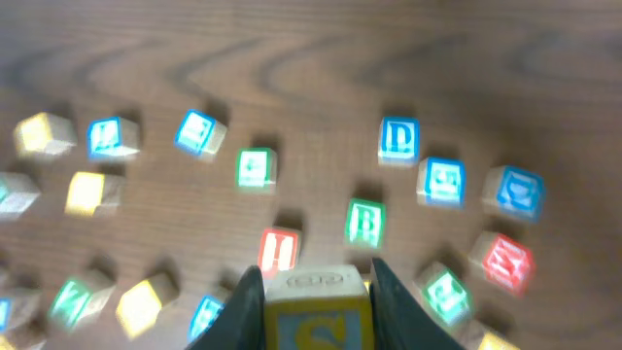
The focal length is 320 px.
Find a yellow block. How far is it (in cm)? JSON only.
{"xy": [87, 181], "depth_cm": 29.6}
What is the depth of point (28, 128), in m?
0.309
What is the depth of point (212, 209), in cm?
31.1
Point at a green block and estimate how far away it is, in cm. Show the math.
Position in the image: (365, 212)
Edges: (347, 220), (383, 227)
Span in pixels = sqrt((383 - 347)^2 + (227 - 220)^2) = 37 px
Physical span: about 3.0 cm
Distance = focal length * physical span / span in pixels = 320 * 3.0 / 37 = 25.9 cm
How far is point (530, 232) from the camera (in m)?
0.276
